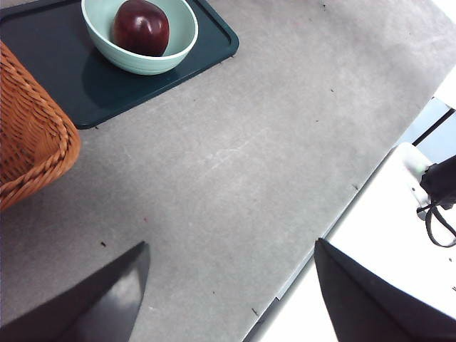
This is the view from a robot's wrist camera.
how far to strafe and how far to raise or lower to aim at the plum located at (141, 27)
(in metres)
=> 0.097 left, 0.093 up
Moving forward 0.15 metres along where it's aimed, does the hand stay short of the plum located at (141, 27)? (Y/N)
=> Y
